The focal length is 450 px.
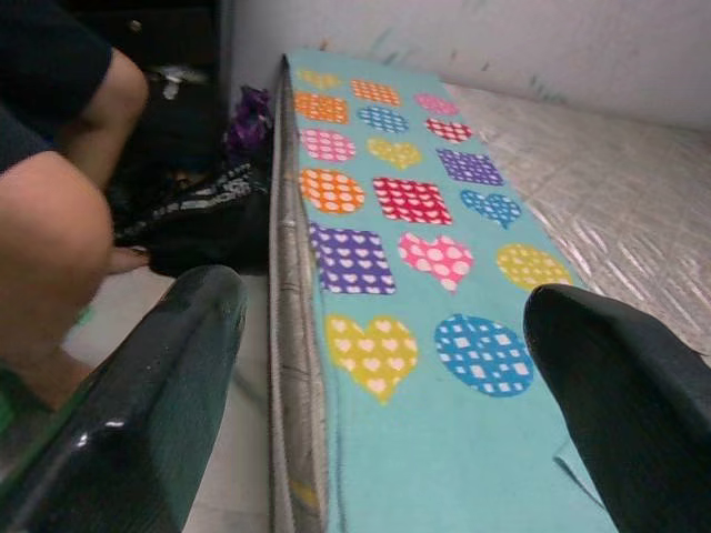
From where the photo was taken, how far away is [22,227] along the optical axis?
1.334 feet

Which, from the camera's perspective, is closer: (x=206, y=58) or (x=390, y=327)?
(x=390, y=327)

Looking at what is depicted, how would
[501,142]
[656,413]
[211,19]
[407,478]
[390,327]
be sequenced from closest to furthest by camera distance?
[656,413] < [407,478] < [390,327] < [211,19] < [501,142]

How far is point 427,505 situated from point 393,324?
22.3 centimetres

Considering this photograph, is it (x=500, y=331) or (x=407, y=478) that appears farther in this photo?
(x=500, y=331)

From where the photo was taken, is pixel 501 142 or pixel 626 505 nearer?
pixel 626 505

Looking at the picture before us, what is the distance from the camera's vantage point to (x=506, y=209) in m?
0.887

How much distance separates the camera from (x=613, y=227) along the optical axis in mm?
936

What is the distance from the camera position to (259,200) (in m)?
1.011

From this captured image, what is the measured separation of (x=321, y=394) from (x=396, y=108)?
0.869 metres

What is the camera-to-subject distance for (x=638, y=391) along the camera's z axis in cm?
6.6

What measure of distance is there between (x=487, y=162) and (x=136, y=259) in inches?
33.63

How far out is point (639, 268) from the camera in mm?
831

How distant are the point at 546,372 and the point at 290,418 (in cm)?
43.3

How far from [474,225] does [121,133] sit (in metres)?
0.693

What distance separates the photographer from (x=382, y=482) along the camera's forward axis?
0.418 meters

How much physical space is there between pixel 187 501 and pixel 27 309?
0.505m

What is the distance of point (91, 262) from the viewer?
0.455 metres

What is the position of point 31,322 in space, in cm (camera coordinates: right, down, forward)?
(-35.7, 6.2, 48.8)

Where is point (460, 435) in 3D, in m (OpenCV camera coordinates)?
(0.106, 0.180, 0.477)

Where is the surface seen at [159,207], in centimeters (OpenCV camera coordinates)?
(-47.7, -13.9, 107.0)

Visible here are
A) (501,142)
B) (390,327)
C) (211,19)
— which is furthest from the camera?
(501,142)

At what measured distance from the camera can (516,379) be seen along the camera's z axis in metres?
0.555
